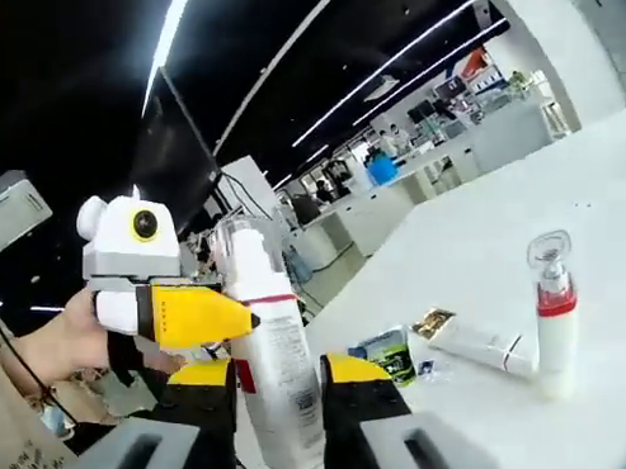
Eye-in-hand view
[request] what's the real distance the spot at pixel column 266, row 60 to the spot at pixel column 300, row 230
In m, please.
[reply] 2.38 meters.
[request] what's the real distance the spot at pixel column 335, row 46 to the spot at pixel column 89, row 327
In m, please.
[reply] 3.94 meters.
[request] what's the real distance the spot at pixel column 269, row 402 to the spot at pixel column 112, row 361
In m, please.
[reply] 0.15 meters.
[request] From the camera, how far is the spot at pixel column 300, row 230? In m, please.
[reply] 3.89 meters.
[request] Along the viewing direction, how far away is the spot at pixel column 112, row 361? In m, please.
[reply] 0.14 meters.
[request] What distance is the spot at pixel column 89, row 327 from the camera at? In m, please.
[reply] 0.13 meters.
[request] Camera distance of the spot at pixel column 347, row 47? In m, please.
[reply] 3.13 meters.
